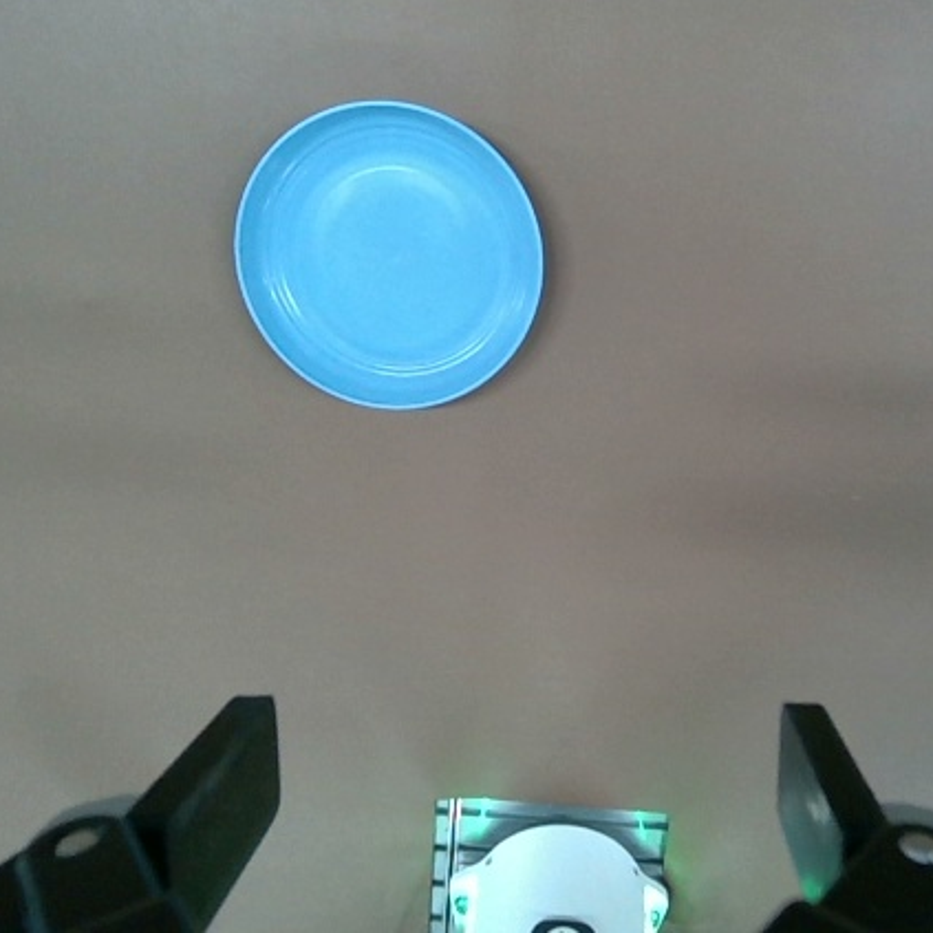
What's the minimum gripper opening that fits around the plate at 389,239? Answer in centimetres. Tell me briefly. Answer: 19.9 centimetres wide.
Please tell me the depth of the plate at 389,239 as seen from the camera. Answer in centimetres. Tell me briefly. Answer: Estimated at 56.5 centimetres.
